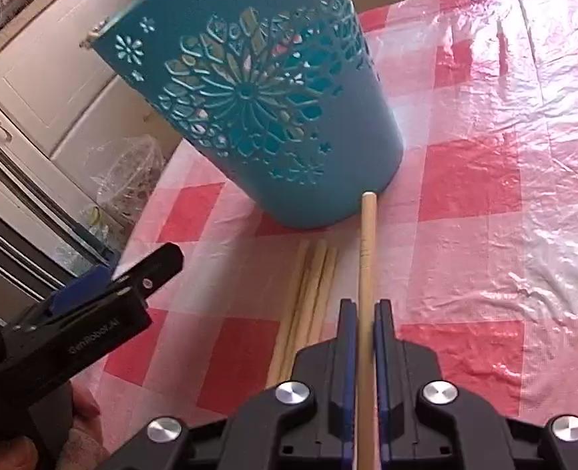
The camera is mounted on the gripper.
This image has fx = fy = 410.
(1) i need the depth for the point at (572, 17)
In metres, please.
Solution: 0.217m
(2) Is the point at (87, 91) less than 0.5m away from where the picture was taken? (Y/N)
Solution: N
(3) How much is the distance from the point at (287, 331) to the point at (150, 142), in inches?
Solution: 37.2in
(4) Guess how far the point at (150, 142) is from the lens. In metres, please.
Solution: 1.029m
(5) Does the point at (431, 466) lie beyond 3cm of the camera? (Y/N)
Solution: Y
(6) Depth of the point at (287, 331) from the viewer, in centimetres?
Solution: 20.8cm
